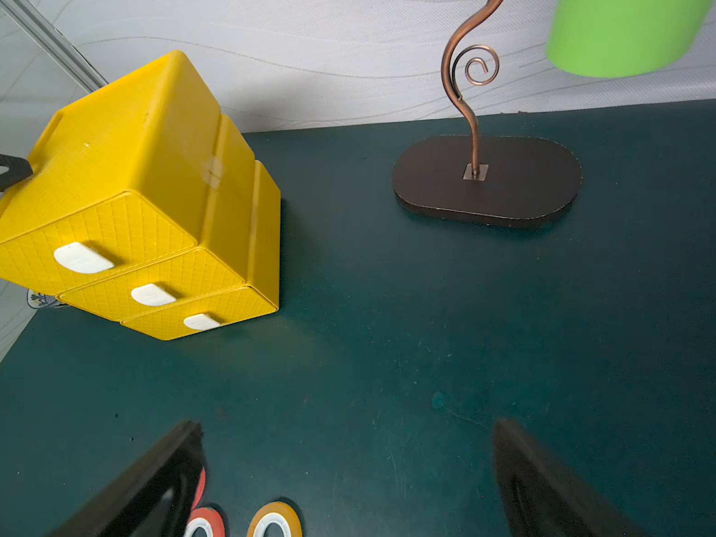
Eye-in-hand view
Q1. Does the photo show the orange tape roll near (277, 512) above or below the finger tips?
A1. below

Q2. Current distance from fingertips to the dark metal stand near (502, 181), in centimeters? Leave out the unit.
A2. 36.8

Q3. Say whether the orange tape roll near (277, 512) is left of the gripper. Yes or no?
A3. yes

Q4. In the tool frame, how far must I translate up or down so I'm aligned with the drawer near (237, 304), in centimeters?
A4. down by 11.7

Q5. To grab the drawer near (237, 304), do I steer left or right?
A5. left

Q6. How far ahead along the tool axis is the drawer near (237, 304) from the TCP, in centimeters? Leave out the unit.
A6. 25.4

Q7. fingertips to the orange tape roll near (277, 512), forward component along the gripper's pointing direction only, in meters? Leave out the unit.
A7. 0.103

